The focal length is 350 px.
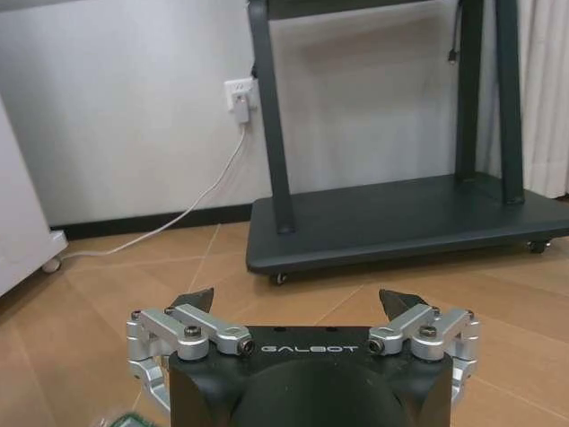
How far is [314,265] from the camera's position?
685 millimetres

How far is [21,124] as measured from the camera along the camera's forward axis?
1052 millimetres

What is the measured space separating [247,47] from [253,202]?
0.454 metres

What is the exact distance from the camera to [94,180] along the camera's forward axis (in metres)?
1.113

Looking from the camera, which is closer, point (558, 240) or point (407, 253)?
point (407, 253)

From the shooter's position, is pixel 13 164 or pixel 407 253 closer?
pixel 407 253

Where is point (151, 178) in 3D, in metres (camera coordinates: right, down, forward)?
(-0.423, -0.110, 1.110)

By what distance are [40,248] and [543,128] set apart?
1.308 metres

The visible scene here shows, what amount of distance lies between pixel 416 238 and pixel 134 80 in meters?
0.882

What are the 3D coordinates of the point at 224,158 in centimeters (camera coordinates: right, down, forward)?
(-18.4, -17.1, 108.6)

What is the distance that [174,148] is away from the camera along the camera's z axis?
1077 millimetres

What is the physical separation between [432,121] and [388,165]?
17.8cm

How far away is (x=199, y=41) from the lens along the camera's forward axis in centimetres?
97.6

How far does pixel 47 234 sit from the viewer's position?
2.932 feet

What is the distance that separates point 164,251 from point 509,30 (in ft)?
3.236

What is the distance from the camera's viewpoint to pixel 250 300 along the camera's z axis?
714 mm

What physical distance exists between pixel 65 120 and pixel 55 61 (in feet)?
0.541

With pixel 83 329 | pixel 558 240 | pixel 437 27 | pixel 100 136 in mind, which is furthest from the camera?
pixel 100 136

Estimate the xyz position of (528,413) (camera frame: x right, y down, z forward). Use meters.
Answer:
(0.290, 0.239, 0.418)

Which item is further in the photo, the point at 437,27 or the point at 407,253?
the point at 437,27

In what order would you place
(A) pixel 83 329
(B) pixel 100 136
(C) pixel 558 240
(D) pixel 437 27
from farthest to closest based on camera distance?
(B) pixel 100 136 → (D) pixel 437 27 → (C) pixel 558 240 → (A) pixel 83 329

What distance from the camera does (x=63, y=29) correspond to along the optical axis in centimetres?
96.5

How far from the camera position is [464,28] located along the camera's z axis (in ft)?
2.813
